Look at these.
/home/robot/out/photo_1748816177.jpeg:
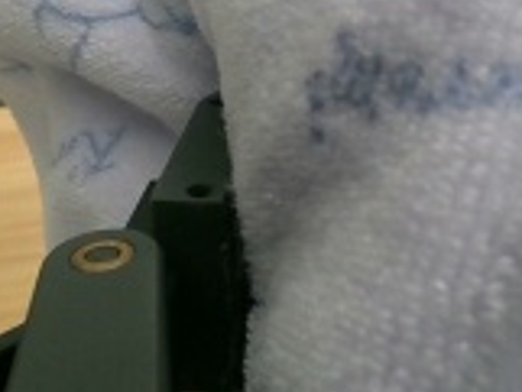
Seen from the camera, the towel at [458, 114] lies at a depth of 60 millimetres.
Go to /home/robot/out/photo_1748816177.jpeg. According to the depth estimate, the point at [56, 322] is 64 millimetres from the camera.
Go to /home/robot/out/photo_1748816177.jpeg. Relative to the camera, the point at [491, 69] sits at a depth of 59 millimetres.
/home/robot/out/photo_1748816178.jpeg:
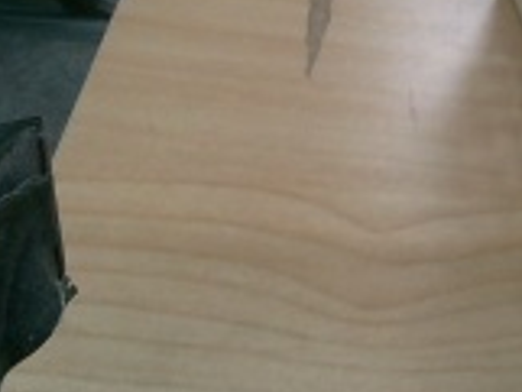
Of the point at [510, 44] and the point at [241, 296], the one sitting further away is the point at [510, 44].
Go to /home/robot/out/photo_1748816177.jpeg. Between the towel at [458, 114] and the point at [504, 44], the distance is 7 millimetres.
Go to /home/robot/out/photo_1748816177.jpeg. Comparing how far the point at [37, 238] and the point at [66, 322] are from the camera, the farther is the point at [37, 238].
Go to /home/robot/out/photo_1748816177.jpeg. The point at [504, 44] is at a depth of 59 millimetres.
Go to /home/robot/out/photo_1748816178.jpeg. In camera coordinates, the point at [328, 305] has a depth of 174 millimetres.
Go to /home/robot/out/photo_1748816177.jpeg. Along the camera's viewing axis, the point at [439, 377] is 59 millimetres out.
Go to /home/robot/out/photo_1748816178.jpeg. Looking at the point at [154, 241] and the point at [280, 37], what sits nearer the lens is the point at [154, 241].
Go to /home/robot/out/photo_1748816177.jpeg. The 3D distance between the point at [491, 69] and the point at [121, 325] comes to 39 millimetres.
